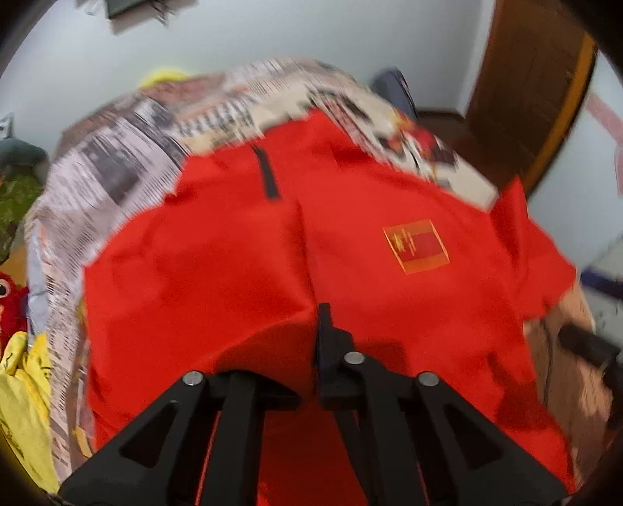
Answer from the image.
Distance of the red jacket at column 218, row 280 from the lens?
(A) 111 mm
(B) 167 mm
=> B
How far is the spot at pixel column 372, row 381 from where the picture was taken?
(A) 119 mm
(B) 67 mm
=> B
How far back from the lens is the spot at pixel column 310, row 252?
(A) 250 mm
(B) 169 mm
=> B
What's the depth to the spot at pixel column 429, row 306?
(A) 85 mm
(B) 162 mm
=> B
